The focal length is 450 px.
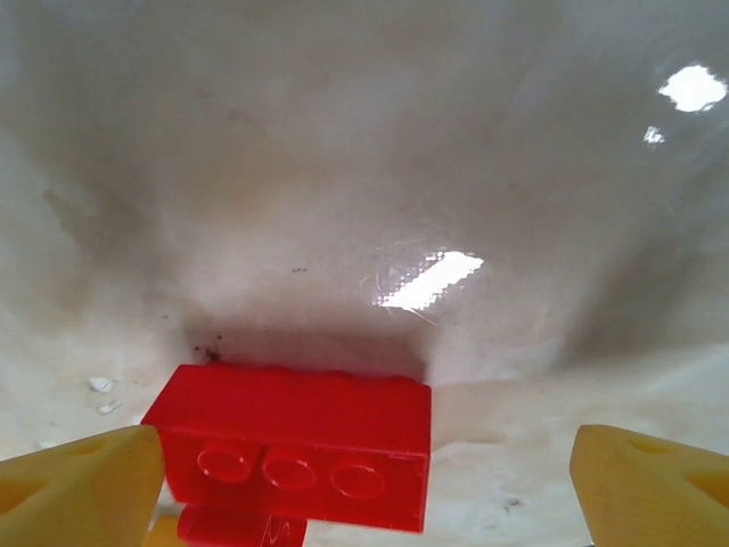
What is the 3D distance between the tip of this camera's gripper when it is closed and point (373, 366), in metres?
0.023

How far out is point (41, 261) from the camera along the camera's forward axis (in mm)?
108

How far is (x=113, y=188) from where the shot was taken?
9.4 cm

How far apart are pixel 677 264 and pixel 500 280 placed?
33 mm

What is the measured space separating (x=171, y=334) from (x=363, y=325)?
0.051 m

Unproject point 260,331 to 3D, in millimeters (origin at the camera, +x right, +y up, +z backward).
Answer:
(-26, -13, -110)

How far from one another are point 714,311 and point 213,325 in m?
0.111

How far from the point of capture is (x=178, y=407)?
0.332 ft

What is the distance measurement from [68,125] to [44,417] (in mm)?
105

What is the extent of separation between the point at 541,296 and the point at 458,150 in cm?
3.7

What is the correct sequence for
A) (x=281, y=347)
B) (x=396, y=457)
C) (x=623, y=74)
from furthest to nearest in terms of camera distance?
(x=281, y=347) > (x=396, y=457) > (x=623, y=74)

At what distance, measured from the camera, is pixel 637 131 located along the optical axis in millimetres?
74

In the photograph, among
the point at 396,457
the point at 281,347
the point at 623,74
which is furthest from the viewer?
the point at 281,347

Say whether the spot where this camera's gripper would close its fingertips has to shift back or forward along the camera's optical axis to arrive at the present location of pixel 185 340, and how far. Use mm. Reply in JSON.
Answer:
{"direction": "forward", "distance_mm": 22}

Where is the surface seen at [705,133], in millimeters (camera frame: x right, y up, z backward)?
(56, 24, -73)

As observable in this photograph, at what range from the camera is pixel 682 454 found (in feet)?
0.246

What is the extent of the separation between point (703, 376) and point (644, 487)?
4.4 cm

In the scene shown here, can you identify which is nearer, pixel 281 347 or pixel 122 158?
pixel 122 158

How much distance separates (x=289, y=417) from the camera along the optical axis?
98mm

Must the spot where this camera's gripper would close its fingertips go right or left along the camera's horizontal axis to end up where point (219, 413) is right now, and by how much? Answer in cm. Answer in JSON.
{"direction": "left", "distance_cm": 3.3}

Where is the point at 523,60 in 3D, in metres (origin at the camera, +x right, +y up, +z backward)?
(0.025, 0.035, -0.071)

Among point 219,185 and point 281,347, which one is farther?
point 281,347

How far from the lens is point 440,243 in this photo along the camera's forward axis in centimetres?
9.1

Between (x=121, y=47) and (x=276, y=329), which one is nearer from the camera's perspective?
(x=121, y=47)

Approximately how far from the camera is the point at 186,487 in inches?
4.41

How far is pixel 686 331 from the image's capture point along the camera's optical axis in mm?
94

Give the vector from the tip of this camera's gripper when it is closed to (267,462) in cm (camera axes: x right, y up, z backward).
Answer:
(-2.3, -0.6, -0.7)
